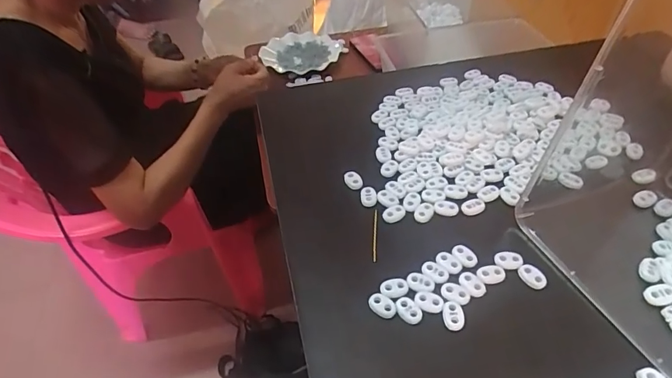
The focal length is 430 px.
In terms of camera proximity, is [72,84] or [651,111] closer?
[651,111]

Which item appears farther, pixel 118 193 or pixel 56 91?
pixel 118 193

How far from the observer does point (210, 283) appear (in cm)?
101.8

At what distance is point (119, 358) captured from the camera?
3.854 feet

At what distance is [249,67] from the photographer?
781 millimetres

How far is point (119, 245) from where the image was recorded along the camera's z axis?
3.061ft

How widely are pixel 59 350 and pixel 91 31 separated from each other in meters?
0.91

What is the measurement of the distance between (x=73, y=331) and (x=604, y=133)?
1.36 meters

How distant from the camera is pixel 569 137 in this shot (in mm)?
456

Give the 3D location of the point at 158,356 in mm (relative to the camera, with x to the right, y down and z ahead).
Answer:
(-468, 443, 1131)

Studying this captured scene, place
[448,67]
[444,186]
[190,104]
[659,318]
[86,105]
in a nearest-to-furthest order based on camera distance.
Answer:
[659,318]
[444,186]
[448,67]
[86,105]
[190,104]

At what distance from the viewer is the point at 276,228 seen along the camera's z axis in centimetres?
132.2

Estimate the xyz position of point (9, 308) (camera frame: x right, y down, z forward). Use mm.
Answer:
(-953, 348, 1247)

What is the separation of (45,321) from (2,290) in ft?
0.54

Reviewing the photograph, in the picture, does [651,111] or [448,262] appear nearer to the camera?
[448,262]

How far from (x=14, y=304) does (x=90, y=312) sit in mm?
247

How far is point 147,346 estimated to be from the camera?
1146 mm

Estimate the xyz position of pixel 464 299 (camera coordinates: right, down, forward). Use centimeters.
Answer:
(10.0, 8.6, 33.4)

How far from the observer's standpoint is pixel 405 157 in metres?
0.44

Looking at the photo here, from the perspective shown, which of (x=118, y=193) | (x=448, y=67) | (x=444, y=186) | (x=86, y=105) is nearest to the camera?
(x=444, y=186)

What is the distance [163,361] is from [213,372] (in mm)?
151

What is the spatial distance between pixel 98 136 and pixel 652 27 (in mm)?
836

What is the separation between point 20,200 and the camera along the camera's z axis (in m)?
0.81
